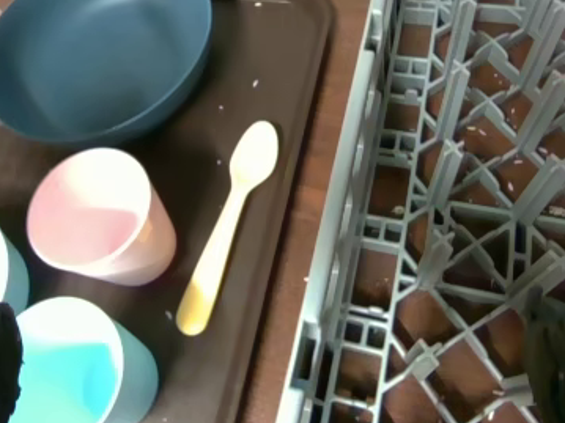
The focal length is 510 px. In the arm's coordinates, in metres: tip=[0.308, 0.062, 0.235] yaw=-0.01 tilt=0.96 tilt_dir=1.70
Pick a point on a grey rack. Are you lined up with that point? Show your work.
Grey rack: at (551, 165)
Going straight down, the gripper lands at: (335, 415)
Error right in the image: about 0.124 m
Error up in the image: about 0.114 m
Image right, in the arm's axes = (cos(yaw), sin(yaw)) = (cos(-0.01), sin(-0.01)) = (1.000, -0.010)
Image up, in the arm's axes = (-sin(yaw), cos(yaw)) = (0.010, 1.000)
Move = error right * image right + error up * image up = 0.124 * (1.000, -0.010) + 0.114 * (0.010, 1.000) = (0.125, 0.113) m
Goal = tip + move = (0.308, 0.062) + (0.125, 0.113) = (0.433, 0.175) m
Length of the move = sqrt(0.125^2 + 0.113^2) = 0.169 m
Lined up (within 0.02 m)? 0.169 >= 0.02, so no
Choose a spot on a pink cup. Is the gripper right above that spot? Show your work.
Pink cup: at (99, 224)
Going straight down, the gripper lands at: (335, 415)
Error right in the image: about -0.147 m
Error up in the image: about 0.112 m
Image right, in the arm's axes = (cos(yaw), sin(yaw)) = (cos(-0.01), sin(-0.01)) = (1.000, -0.010)
Image up, in the arm's axes = (-sin(yaw), cos(yaw)) = (0.010, 1.000)
Move = error right * image right + error up * image up = -0.147 * (1.000, -0.010) + 0.112 * (0.010, 1.000) = (-0.146, 0.113) m
Goal = tip + move = (0.308, 0.062) + (-0.146, 0.113) = (0.162, 0.175) m
Length of the move = sqrt((-0.146)^2 + 0.113^2) = 0.185 m
Lined up (within 0.02 m)? 0.185 >= 0.02, so no
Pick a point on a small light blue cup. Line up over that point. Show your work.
Small light blue cup: at (88, 370)
Going straight down, the gripper lands at: (335, 415)
Error right in the image: about -0.158 m
Error up in the image: about 0.025 m
Image right, in the arm's axes = (cos(yaw), sin(yaw)) = (cos(-0.01), sin(-0.01)) = (1.000, -0.010)
Image up, in the arm's axes = (-sin(yaw), cos(yaw)) = (0.010, 1.000)
Move = error right * image right + error up * image up = -0.158 * (1.000, -0.010) + 0.025 * (0.010, 1.000) = (-0.158, 0.027) m
Goal = tip + move = (0.308, 0.062) + (-0.158, 0.027) = (0.150, 0.089) m
Length of the move = sqrt((-0.158)^2 + 0.027^2) = 0.160 m
Lined up to begin with (within 0.02 m)? 0.160 >= 0.02, so no
